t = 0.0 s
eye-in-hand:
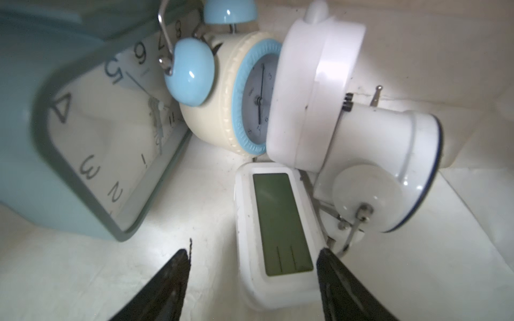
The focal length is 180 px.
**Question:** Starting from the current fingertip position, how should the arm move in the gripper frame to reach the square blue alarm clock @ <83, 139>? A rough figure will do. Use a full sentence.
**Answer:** For the jaws to reach the square blue alarm clock @ <83, 139>, they need to travel 3 in to the left, 2 in up and 0 in forward.

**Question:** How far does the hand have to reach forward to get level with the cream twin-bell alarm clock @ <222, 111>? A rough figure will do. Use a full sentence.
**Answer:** Ignoring sideways offset, the cream twin-bell alarm clock @ <222, 111> is ahead of the fingertips along the gripper's axis by 2 in.

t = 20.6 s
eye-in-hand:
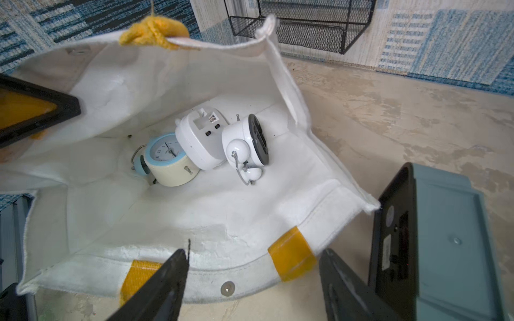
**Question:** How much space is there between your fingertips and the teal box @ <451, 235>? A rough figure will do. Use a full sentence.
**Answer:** The distance separating the teal box @ <451, 235> from the fingertips is 6 in.

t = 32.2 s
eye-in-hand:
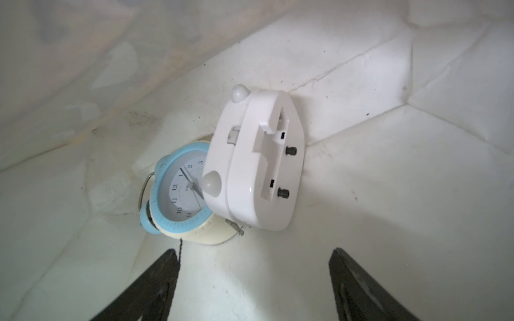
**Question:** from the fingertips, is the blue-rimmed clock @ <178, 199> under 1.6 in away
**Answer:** no

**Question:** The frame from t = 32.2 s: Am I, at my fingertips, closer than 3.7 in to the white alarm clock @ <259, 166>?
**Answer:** yes

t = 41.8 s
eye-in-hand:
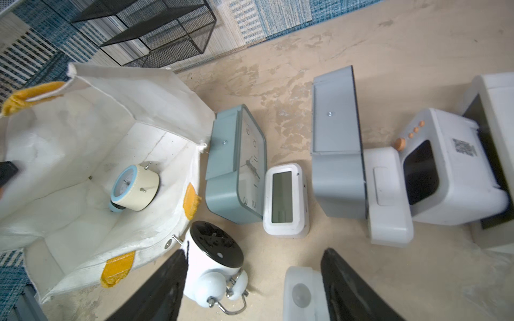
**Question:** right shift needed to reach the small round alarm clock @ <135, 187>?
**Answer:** no

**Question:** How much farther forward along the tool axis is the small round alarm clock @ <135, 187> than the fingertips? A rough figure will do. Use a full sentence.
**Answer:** The small round alarm clock @ <135, 187> lies ahead of the gripper tips, along the gripper axis, by 9 in.

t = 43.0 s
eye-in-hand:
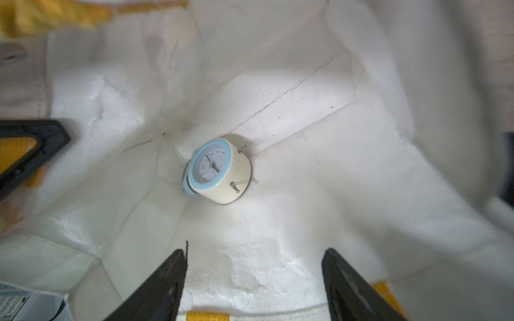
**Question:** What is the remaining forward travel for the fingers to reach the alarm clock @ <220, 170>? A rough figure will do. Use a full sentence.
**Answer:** The forward distance from the fingertips along the tool axis to the alarm clock @ <220, 170> is 6 in.

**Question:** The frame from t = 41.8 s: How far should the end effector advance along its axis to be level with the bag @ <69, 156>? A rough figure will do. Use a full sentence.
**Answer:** Along the tool axis, the bag @ <69, 156> sits beyond the tool tip by 8 in.

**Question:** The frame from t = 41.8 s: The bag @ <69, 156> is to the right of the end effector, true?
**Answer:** no

